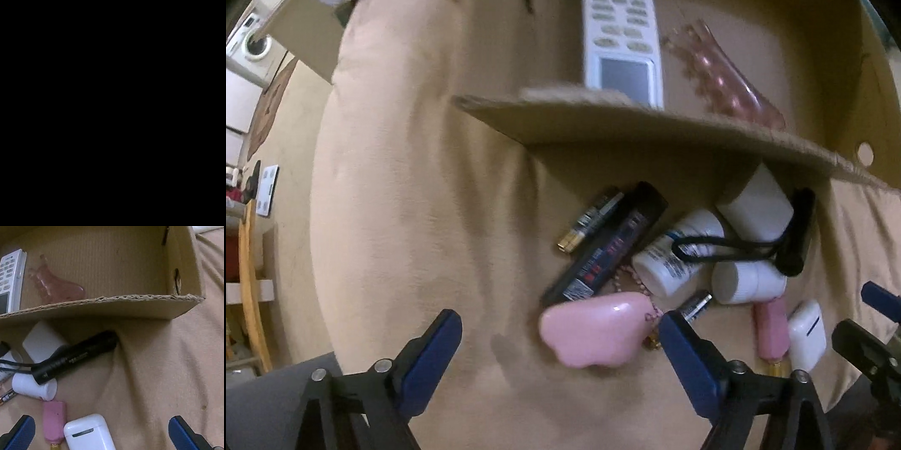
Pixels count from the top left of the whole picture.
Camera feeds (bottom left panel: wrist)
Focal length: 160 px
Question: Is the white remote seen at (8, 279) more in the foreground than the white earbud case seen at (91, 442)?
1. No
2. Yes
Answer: 1

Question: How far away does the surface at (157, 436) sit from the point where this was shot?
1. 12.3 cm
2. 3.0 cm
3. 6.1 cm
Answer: 1

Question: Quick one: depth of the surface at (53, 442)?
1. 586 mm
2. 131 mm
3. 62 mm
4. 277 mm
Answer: 2

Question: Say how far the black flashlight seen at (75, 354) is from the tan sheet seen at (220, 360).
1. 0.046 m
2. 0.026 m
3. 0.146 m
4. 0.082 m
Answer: 3

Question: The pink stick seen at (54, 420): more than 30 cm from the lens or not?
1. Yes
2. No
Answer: 2

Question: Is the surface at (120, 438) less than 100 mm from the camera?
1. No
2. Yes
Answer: 1

